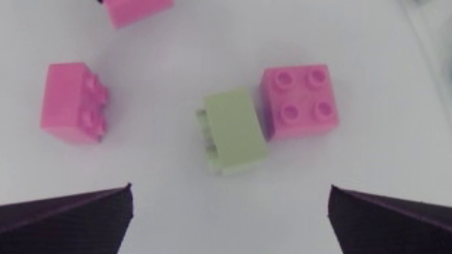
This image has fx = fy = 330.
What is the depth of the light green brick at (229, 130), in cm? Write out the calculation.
True size: about 3.1 cm
Edges: (219, 94), (241, 168)
Apparent size = sqrt((241 - 219)^2 + (168 - 94)^2) = 77 px
Distance from the camera = focal length * true size / apparent size = 330 * 3.1 / 77 = 13.3 cm
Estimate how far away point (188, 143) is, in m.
0.161
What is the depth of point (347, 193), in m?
0.090
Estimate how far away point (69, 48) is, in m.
0.174
